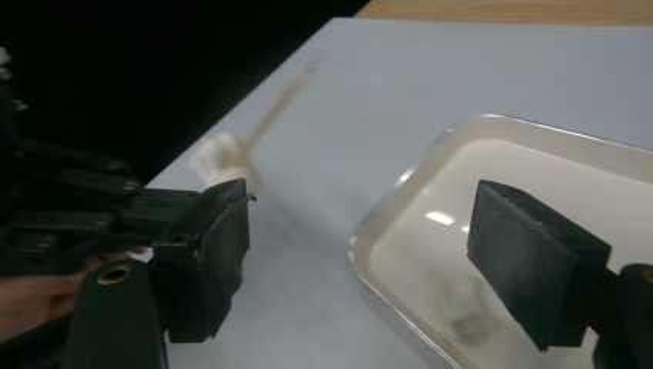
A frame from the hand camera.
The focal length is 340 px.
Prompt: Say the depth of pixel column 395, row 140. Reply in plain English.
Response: The z-distance from the camera to pixel column 395, row 140 is 29.5 centimeters.

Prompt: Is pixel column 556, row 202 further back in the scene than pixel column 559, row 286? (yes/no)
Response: Yes.

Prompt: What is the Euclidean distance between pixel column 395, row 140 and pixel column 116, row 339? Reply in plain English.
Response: Between pixel column 395, row 140 and pixel column 116, row 339, the distance is 27.0 centimeters.

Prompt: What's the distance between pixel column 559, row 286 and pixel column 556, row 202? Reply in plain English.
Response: Pixel column 556, row 202 lies at a distance from pixel column 559, row 286 of about 15.6 centimeters.

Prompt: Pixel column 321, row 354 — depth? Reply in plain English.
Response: The distance from the camera to pixel column 321, row 354 is 20.7 centimeters.

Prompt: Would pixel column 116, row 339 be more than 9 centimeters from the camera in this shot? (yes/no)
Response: No.

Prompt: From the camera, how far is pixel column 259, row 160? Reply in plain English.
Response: The camera is separated from pixel column 259, row 160 by 37.5 centimeters.

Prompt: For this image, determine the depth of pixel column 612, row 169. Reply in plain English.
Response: From where the picture was taken, pixel column 612, row 169 is about 19.0 centimeters away.

